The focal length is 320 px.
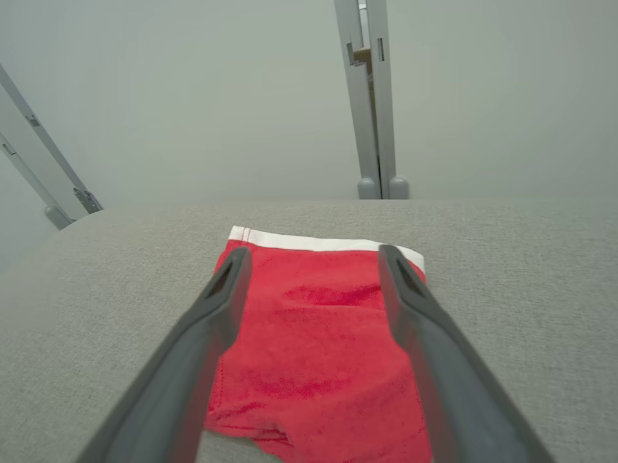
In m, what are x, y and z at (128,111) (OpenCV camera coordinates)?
(-0.470, -0.312, 0.803)

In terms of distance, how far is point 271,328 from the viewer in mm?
211

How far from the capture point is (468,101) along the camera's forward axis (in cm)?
54.7

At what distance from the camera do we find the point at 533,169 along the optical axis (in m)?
0.584

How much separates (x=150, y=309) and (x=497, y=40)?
604 millimetres

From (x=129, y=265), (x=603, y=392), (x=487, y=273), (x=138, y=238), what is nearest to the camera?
(x=603, y=392)

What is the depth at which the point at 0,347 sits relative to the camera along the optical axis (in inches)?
12.94

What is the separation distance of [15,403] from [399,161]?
669 millimetres

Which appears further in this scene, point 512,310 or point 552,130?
point 552,130

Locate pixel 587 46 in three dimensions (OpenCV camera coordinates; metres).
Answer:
(0.404, -0.269, 0.448)

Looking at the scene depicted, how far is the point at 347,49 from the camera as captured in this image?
553 mm

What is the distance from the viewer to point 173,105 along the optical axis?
74.6cm

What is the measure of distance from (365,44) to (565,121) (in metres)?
0.355

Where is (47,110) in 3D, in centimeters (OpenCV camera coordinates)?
(-78.0, -36.2, 90.0)

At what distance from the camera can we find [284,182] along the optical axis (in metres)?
0.786

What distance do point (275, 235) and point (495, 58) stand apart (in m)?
0.478

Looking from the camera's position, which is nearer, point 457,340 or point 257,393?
point 457,340

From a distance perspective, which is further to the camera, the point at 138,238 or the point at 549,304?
the point at 138,238

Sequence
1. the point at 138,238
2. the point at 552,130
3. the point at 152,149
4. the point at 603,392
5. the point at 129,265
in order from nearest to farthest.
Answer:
the point at 603,392
the point at 129,265
the point at 138,238
the point at 552,130
the point at 152,149

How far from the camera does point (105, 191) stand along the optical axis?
3.497ft

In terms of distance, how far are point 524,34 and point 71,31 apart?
919 millimetres

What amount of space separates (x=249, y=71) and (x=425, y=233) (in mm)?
505

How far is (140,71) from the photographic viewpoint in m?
0.714
